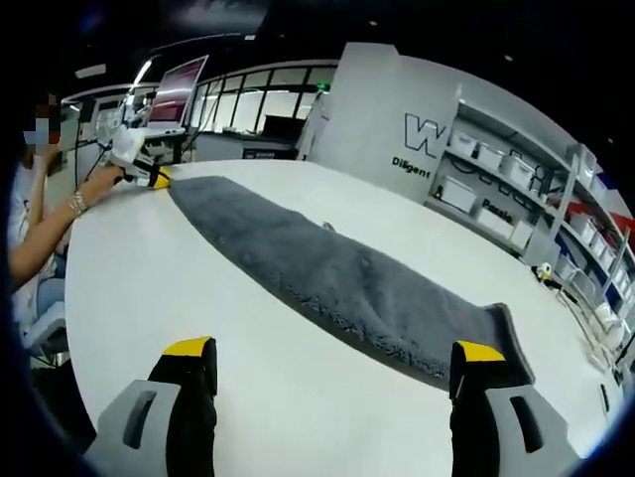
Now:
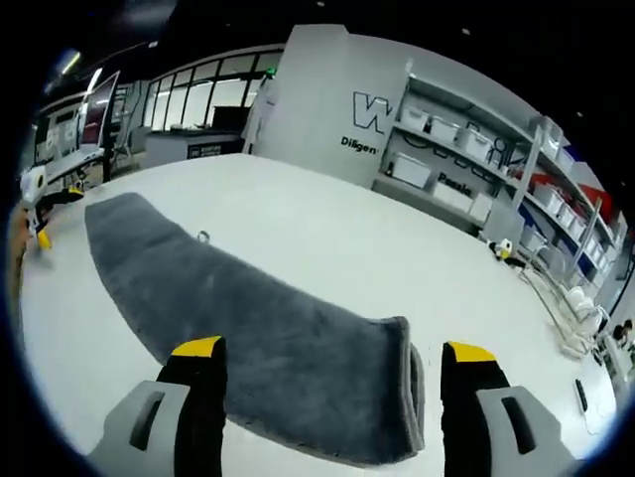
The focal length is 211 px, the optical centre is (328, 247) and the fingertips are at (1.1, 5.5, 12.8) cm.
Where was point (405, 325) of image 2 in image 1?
[506, 309]
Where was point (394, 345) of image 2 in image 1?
[496, 322]
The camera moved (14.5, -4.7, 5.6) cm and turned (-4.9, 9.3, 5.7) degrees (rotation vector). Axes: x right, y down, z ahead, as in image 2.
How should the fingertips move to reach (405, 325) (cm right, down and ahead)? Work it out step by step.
In image 1: (506, 309)
Lens distortion: too large to triangulate
Depth by eye ~ 21.8 cm
Right of the camera ~ 8.8 cm
Down from the camera ~ 9.0 cm
From the fingertips = (right, down, depth) - fingertips = (8.8, 9.0, 21.8) - (1.1, 5.5, 12.8) = (7.7, 3.5, 9.0) cm
Would the fingertips close on that exact spot? no
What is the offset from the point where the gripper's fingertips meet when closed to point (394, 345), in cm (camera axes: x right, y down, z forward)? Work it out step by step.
In image 1: (496, 322)
Lens distortion: too large to triangulate
Depth by eye ~ 21.8 cm
Right of the camera ~ 7.6 cm
Down from the camera ~ 11.4 cm
From the fingertips = (right, down, depth) - fingertips = (7.6, 11.4, 21.8) - (1.1, 5.5, 12.8) = (6.5, 5.9, 9.0) cm
Would the fingertips close on that exact spot? no
